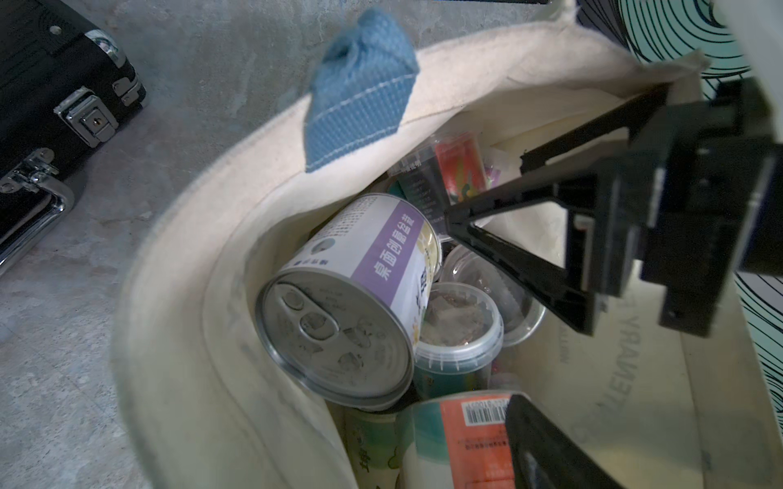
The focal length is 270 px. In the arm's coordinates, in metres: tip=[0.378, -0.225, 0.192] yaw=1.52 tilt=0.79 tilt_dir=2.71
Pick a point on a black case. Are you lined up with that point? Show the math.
Black case: pixel (71, 89)
Spot straight below the gripper: (319, 353)
Gap right in the image ≈ -0.179 m
Gap up in the image ≈ 0.168 m
Image right, in the arm's axes = (cos(yaw), sin(yaw)) = (cos(1.52), sin(1.52)) = (0.051, 0.999)
Image up, in the arm's axes = (-sin(yaw), cos(yaw)) = (-0.999, 0.051)
Move = gap right × image right + gap up × image up = -0.179 × (0.051, 0.999) + 0.168 × (-0.999, 0.051) = (-0.177, -0.170) m
New position = tip + move = (0.378, -0.225) + (-0.177, -0.170) = (0.201, -0.395) m
Length of the move = √((-0.177)² + (-0.170)²) = 0.245 m
Lined up (within 0.02 m)? 0.245 ≥ 0.02, so no
